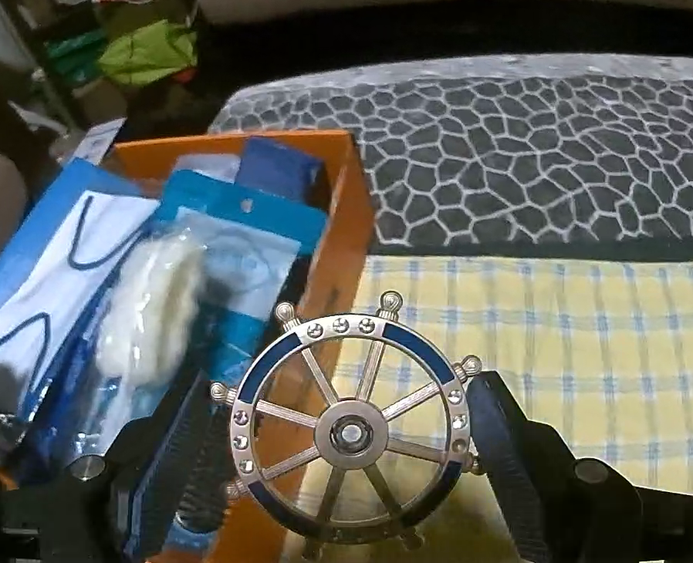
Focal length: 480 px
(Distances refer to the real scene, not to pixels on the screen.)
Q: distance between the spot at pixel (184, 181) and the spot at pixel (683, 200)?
Around 15.7 inches, point to point.

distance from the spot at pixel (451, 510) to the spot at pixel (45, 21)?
Around 70.7 inches, point to point.

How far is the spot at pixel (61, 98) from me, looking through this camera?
40.1 inches.

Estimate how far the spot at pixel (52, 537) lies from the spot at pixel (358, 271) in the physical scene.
~12.2 inches

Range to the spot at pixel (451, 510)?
Its depth is about 10.1 inches.

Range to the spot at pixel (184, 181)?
It's roughly 10.2 inches from the lens.

